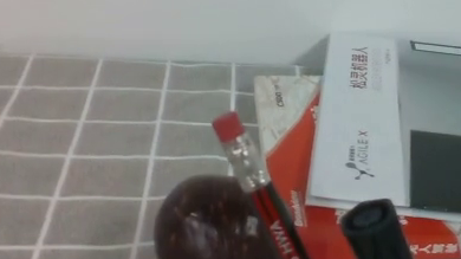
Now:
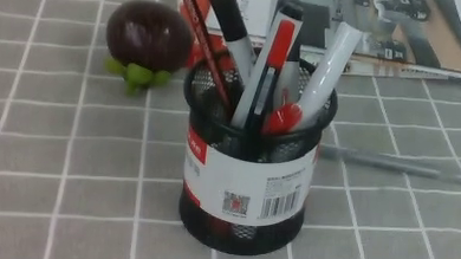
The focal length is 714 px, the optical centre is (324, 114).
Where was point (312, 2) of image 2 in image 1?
[460, 133]
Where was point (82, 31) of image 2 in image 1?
[121, 215]
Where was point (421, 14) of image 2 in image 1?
out of view
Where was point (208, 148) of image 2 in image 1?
out of view
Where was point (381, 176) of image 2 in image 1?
out of view
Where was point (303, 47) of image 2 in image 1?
out of view
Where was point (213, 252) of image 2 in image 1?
out of view
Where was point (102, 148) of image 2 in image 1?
out of view
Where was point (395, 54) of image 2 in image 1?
out of view
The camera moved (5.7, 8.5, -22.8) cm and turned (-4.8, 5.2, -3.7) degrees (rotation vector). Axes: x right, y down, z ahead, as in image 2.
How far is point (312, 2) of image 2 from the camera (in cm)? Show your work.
Same point in image 1: (460, 133)
Lens distortion: small
Without the rotation = (460, 133) rotated by (4.8, -5.2, 3.7) degrees = (394, 80)
Shift in x = 394 - 312 = 82 px
Pixels from centre = 394 - 324 = 70 px
Depth = (focal length * move right - pixels from centre * move ahead) / shift = (714 * 5.7 - 70 * (-22.8)) / 82 = (4069.8 - (-1596)) / 82 = 5665.8 / 82 = 69.1 cm
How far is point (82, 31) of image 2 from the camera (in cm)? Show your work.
Same point in image 1: (121, 215)
Lens distortion: small
Without the rotation = (121, 215) rotated by (4.8, -5.2, 3.7) degrees = (46, 141)
Shift in y = 141 - 31 = 110 px
Pixels from centre = 141 - 114 = 27 px
Depth = (focal length * move down - pixels from centre * move ahead) / shift = (714 * 8.5 - 27 * (-22.8)) / 110 = (6069 - (-615.6)) / 110 = 6684.6 / 110 = 60.8 cm
